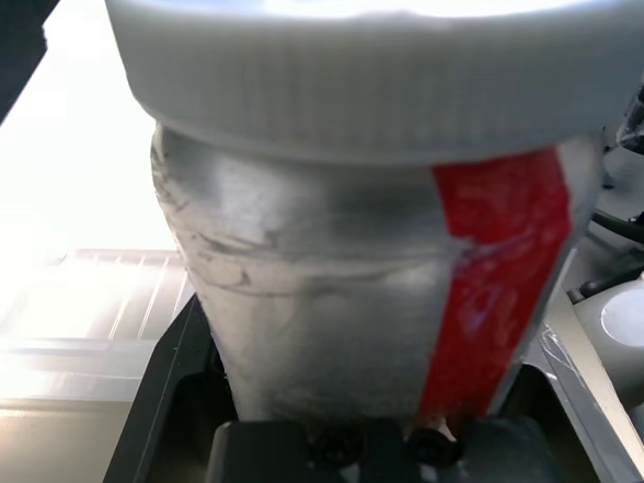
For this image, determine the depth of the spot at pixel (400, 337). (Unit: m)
0.056
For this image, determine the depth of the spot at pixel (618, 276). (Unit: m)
0.997
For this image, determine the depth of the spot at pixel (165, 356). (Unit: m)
0.082
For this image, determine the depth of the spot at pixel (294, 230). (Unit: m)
0.052
